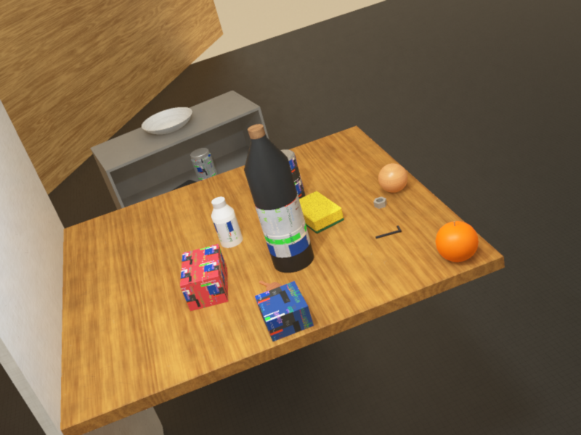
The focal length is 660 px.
Question: For this image, determine the depth of the bottle at pixel [226, 223].
Answer: Somewhere near 1.47 m.

Question: Give the depth of the box at pixel [284, 311] relative to the camera.
Answer: That's 1.18 m.

Question: Camera-to-ball at pixel [393, 177] range?
Answer: The ball at pixel [393, 177] sits about 1.49 m away.

